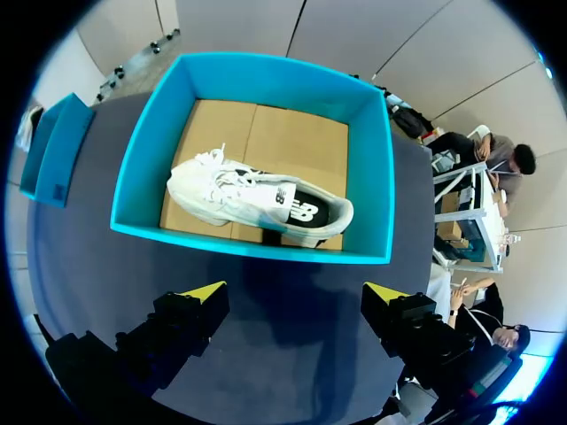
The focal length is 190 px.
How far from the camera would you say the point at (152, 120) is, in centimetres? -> 18.9
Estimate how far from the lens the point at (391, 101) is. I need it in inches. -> 58.1
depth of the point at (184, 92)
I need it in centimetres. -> 24.8
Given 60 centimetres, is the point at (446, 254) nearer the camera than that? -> no
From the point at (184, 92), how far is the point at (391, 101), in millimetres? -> 1973
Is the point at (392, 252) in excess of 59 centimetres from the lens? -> no
